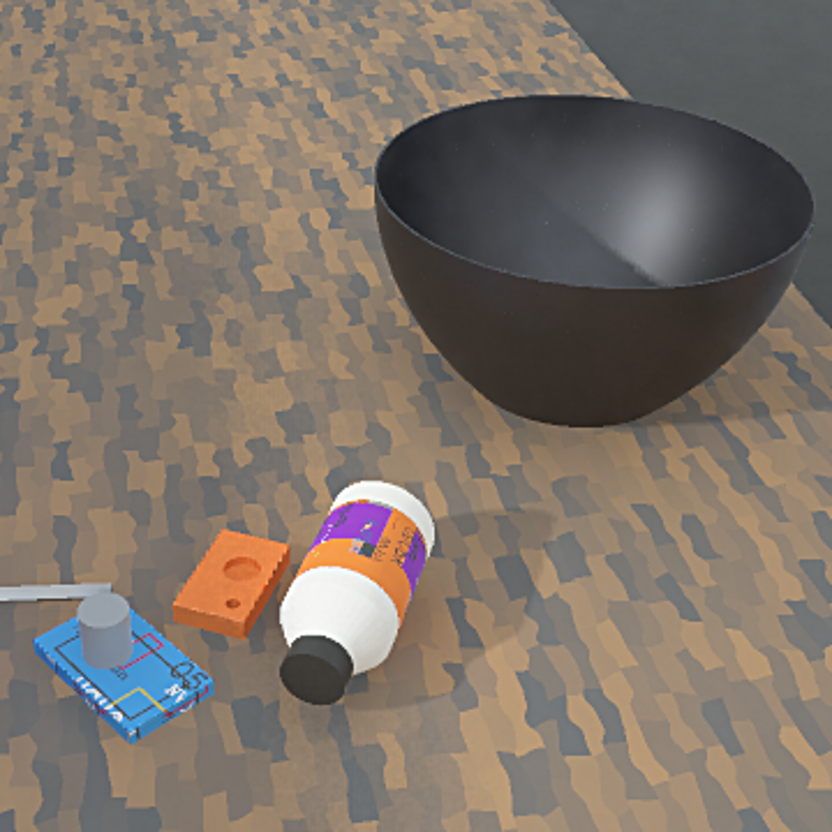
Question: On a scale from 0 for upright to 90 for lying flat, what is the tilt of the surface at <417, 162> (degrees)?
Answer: 10°

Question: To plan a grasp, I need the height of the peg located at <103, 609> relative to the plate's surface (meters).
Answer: 0.026m

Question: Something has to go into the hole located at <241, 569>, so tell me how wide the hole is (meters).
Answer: 0.018m

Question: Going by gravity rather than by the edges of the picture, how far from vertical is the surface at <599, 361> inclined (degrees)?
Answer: 20°

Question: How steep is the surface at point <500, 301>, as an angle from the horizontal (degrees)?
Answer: 82°

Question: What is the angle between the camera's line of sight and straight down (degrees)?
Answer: 55°

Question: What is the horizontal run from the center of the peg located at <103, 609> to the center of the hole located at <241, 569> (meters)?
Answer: 0.080m

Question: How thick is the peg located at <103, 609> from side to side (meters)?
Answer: 0.023m

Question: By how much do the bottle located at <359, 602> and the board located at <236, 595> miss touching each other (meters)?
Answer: 0.021m

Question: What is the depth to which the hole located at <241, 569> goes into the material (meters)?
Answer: 0.005m

